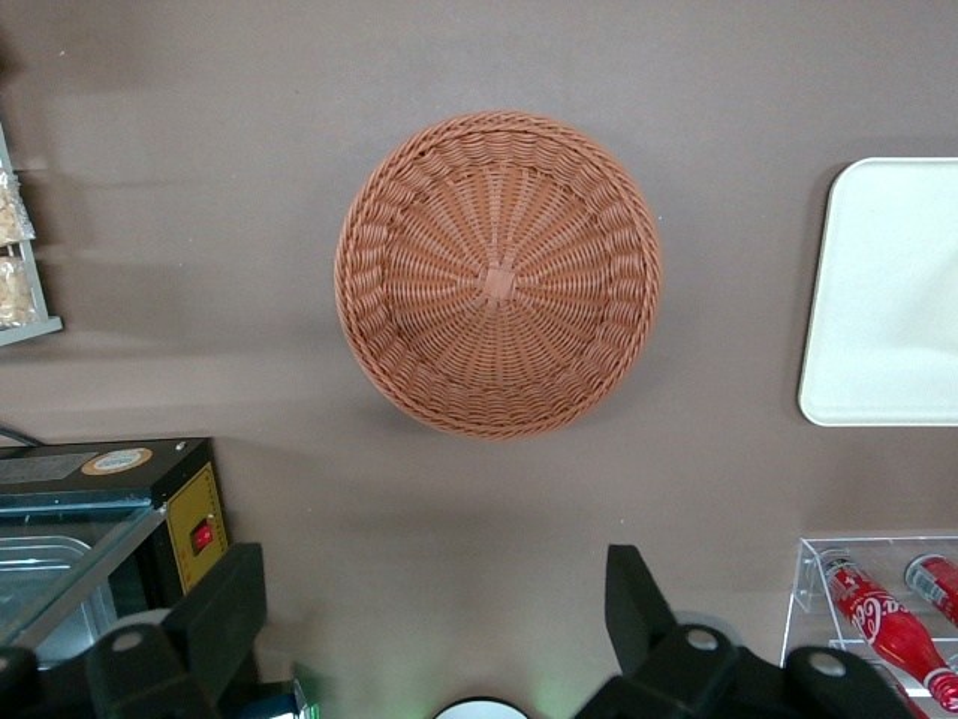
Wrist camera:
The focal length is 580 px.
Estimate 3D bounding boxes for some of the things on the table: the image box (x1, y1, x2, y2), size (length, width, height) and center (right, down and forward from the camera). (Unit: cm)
- round wicker basket: [335, 111, 662, 439]; [28.4, 28.0, 5.5]; [1.6, -7.3, 54.7] cm

